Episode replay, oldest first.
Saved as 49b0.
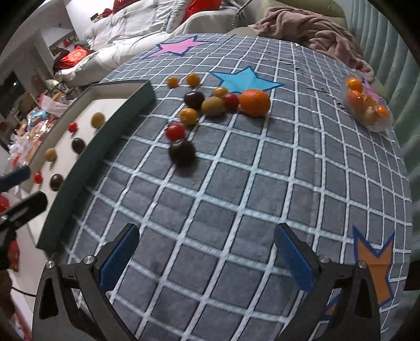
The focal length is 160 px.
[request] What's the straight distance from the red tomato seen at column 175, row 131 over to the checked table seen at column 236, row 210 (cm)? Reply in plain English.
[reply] approx 10.3 cm
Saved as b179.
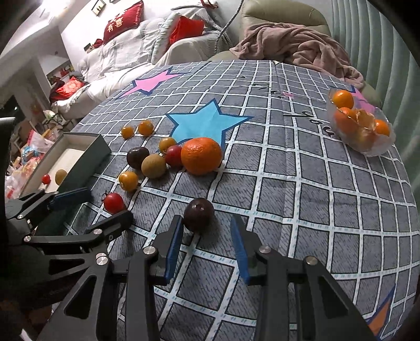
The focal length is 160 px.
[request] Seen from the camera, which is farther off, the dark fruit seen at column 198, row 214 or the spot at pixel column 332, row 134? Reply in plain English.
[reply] The more distant is the spot at pixel column 332, row 134.
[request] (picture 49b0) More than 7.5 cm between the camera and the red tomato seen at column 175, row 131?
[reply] yep
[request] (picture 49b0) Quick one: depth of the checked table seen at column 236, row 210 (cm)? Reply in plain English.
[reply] Maybe 13.8 cm.
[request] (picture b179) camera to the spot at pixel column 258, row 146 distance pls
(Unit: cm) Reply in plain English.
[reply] The depth is 17.3 cm.
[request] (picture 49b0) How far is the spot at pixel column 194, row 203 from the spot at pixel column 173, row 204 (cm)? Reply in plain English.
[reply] I get 1.9 cm.
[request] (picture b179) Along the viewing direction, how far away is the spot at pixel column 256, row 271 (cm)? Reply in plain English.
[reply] About 6.4 cm.
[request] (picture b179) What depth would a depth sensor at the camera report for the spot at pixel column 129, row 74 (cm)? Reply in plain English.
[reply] Maybe 97.8 cm.
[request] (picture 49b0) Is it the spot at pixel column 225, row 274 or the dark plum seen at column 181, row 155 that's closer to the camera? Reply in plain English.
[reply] The spot at pixel column 225, row 274 sits closer.
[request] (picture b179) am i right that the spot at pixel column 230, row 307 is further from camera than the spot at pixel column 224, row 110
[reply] nope
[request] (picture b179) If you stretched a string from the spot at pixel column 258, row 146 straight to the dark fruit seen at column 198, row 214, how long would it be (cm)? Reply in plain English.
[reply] Best guess: 10.6 cm.
